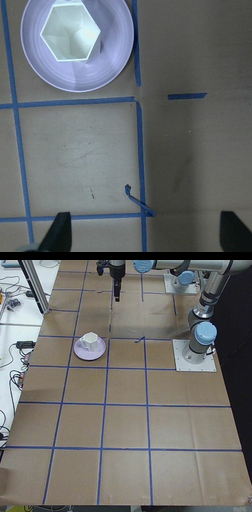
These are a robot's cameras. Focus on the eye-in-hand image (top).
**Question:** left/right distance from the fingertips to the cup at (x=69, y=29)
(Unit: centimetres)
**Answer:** Something like 11.3 cm left.

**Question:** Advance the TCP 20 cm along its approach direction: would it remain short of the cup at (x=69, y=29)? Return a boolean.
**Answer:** True

